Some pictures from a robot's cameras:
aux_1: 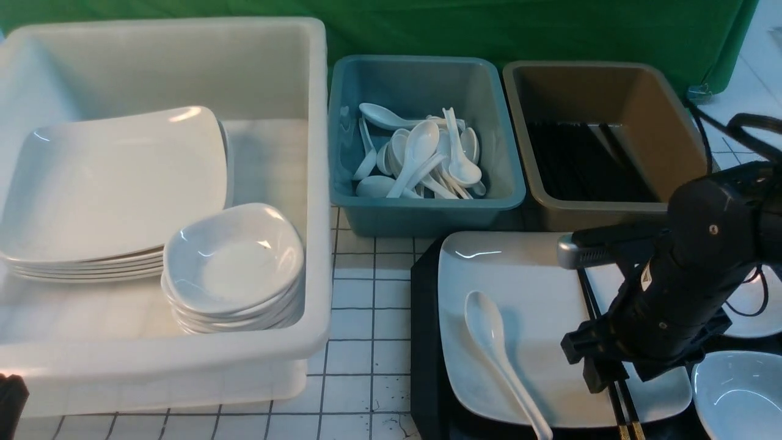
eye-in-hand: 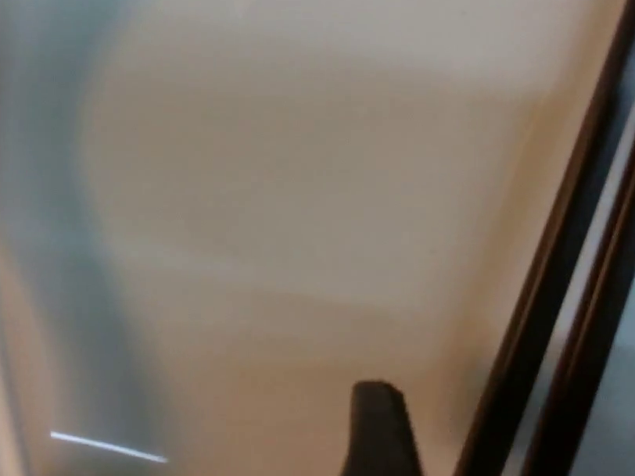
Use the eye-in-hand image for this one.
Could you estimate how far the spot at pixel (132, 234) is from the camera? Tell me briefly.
5.2 inches.

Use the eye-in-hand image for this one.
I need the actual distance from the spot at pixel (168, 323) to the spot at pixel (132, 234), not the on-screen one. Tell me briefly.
I'd say 0.8 inches.

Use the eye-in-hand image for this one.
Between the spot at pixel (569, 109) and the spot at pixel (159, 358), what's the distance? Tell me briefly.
Roughly 3.6 inches.

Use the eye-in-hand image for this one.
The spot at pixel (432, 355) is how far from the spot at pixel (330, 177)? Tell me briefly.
~1.7 inches

